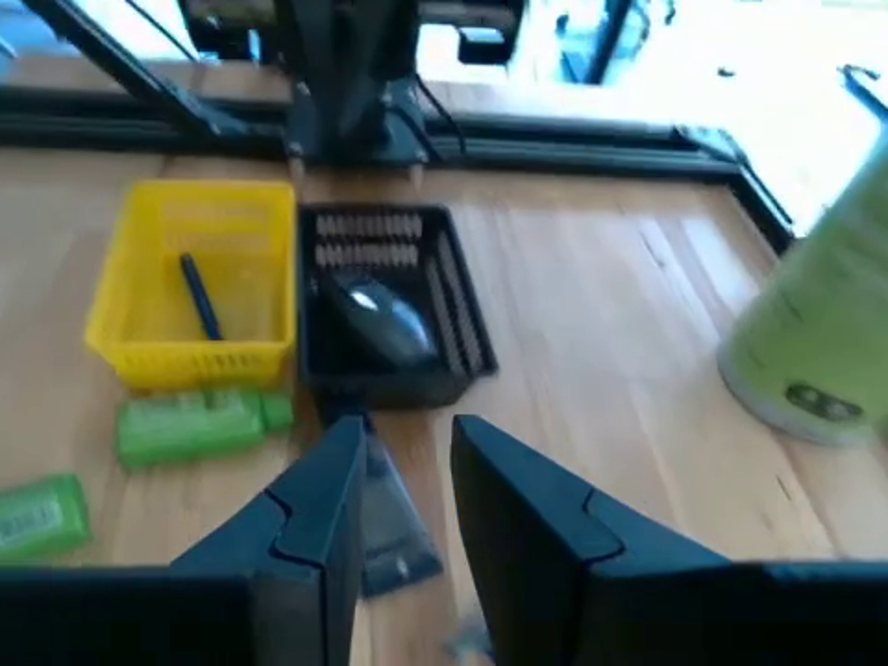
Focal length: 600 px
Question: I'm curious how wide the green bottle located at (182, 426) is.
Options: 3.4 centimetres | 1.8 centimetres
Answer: 3.4 centimetres

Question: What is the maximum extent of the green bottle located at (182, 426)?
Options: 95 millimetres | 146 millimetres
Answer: 95 millimetres

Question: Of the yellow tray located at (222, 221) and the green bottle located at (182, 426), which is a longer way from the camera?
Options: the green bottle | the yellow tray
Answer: the yellow tray

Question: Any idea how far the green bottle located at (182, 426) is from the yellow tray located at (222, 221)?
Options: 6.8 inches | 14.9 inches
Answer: 6.8 inches

